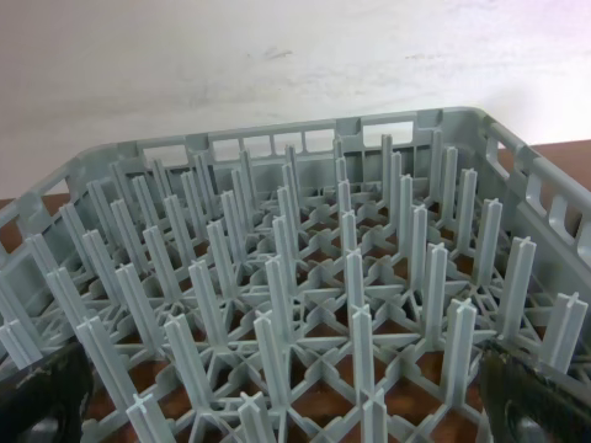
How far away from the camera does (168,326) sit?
0.729 ft

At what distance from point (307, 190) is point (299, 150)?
0.05 meters

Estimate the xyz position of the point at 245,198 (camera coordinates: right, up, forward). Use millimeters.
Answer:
(-58, 26, 464)

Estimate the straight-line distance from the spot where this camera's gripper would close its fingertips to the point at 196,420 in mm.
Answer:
188

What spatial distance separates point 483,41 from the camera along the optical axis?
1.737 ft

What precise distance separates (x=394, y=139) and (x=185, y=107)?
1.000 feet

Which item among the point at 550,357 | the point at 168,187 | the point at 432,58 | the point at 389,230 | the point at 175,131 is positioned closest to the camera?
the point at 550,357

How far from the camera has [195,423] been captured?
0.809 ft

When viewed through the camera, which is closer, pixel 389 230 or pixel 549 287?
pixel 549 287

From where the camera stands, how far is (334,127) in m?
0.49

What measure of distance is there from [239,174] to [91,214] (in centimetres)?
18.4

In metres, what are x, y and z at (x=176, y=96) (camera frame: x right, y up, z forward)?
(-0.173, 0.182, 0.578)

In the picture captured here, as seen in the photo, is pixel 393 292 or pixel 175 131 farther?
pixel 175 131

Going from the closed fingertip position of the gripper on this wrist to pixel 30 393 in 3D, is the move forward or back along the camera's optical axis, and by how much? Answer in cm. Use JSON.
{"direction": "back", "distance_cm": 2.3}

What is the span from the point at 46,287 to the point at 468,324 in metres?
0.38

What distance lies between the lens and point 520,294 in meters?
0.27

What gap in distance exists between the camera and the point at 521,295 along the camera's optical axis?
271mm

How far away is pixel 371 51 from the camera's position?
1.772 feet

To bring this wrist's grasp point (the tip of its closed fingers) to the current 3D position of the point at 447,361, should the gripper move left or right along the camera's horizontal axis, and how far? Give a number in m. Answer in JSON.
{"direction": "right", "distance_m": 0.092}

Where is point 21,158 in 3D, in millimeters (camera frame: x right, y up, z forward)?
(-444, 103, 633)

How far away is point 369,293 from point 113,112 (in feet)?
1.56

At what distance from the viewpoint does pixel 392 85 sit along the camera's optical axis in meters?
0.56

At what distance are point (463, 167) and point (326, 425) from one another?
341mm

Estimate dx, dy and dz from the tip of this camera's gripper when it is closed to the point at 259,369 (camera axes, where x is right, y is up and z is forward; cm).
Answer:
(-2.3, -7.2, 19.0)

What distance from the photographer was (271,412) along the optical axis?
25.2 cm

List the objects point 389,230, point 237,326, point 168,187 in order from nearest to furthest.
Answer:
point 237,326 → point 389,230 → point 168,187
